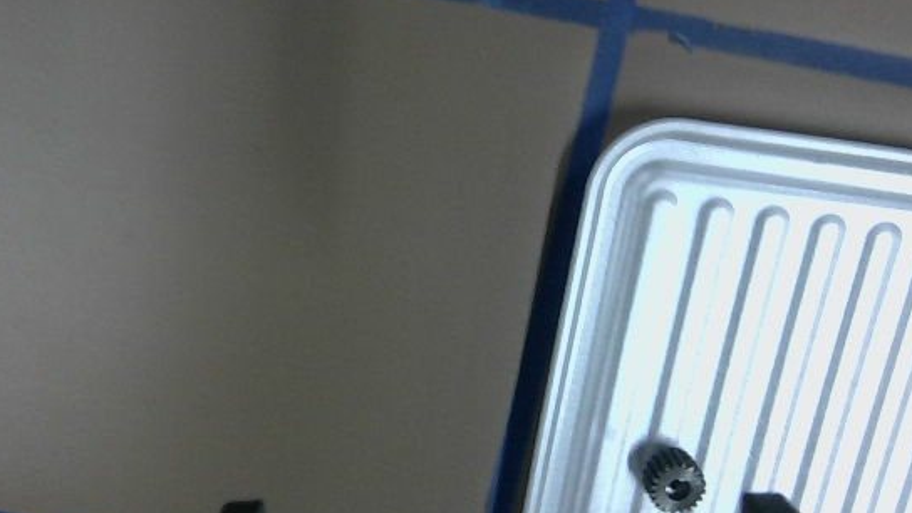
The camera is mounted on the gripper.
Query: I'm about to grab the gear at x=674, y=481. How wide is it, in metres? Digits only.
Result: 0.020
